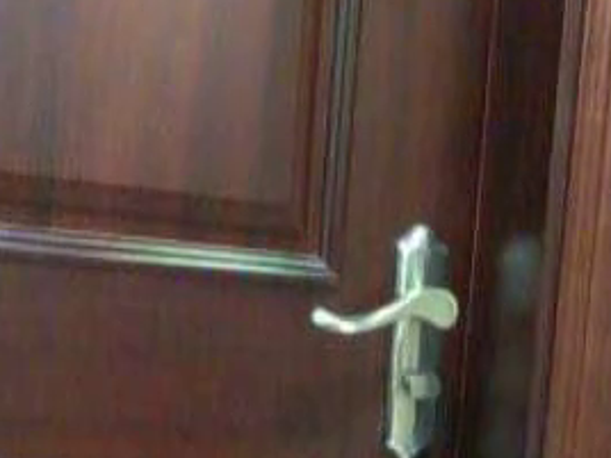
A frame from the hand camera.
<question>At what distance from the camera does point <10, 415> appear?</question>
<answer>approx. 0.529m</answer>
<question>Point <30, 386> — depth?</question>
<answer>approx. 0.534m</answer>
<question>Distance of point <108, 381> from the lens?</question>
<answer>approx. 0.551m</answer>
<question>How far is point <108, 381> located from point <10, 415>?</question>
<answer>approx. 0.076m</answer>
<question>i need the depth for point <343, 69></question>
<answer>approx. 0.607m</answer>
